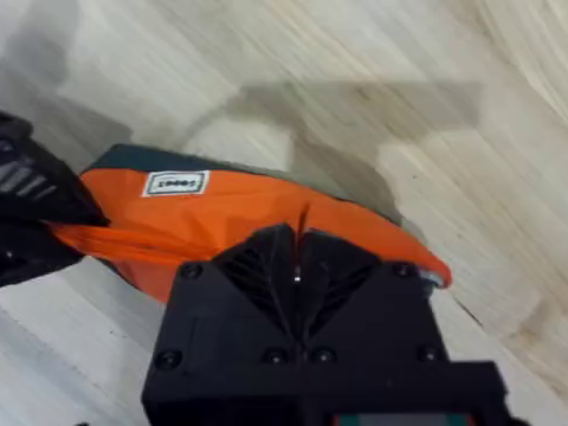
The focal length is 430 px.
How far apart are the surface at (130, 240) and the surface at (520, 21) in real space, point to point? (in millimeters) Leave out the unit.
277
Distance of the surface at (528, 77) from the lens? (in millimeters) Leave out the unit.
283
i need the depth for the surface at (361, 143)
(in millimeters) Leave out the unit.
292
What's the camera depth reading for the surface at (546, 360)? (in millimeters) Leave out the unit.
319
From the camera, how far is the surface at (482, 71)? (in millimeters) Leave out the unit.
282
Find which of the surface at (206, 264) and the surface at (130, 240) lies farther from the camera.
surface at (130, 240)
What's the depth to the surface at (520, 21)? (in millimeters) Leave out the unit.
276
Please compute the straight-line distance between the surface at (206, 264) and the surface at (482, 71). (in millimeters) Leave out the unit.
228
